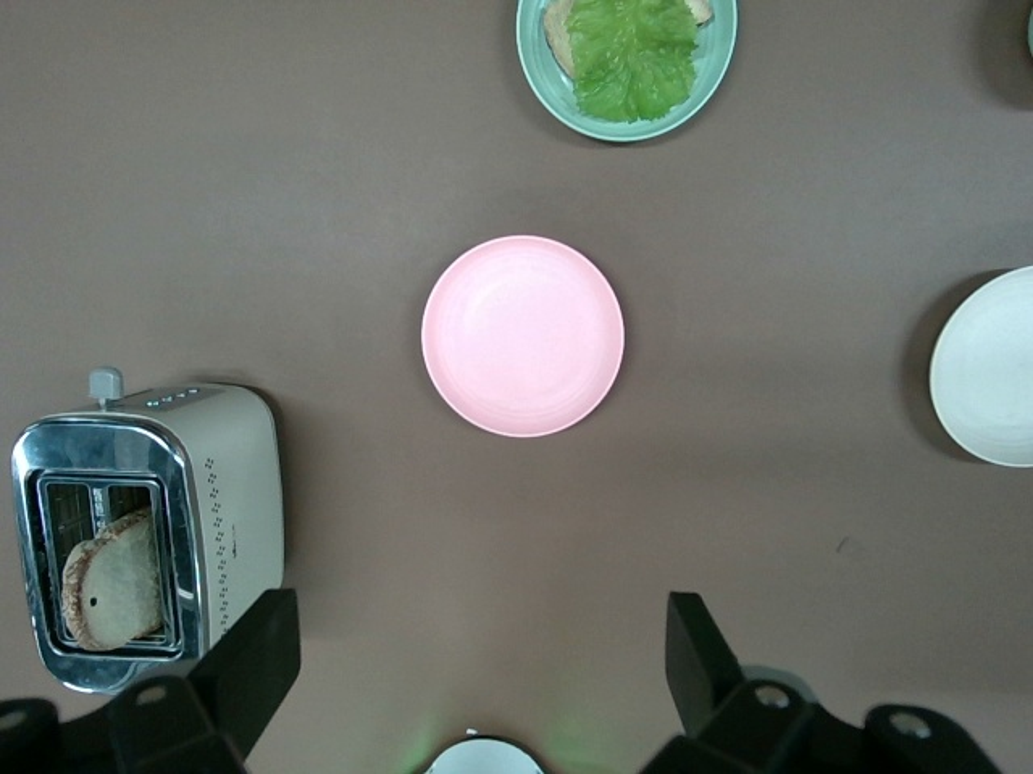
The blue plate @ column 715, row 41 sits 564 millimeters from the camera.
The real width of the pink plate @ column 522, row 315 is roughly 198 millimeters.
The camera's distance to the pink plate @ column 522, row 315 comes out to 630 millimeters.
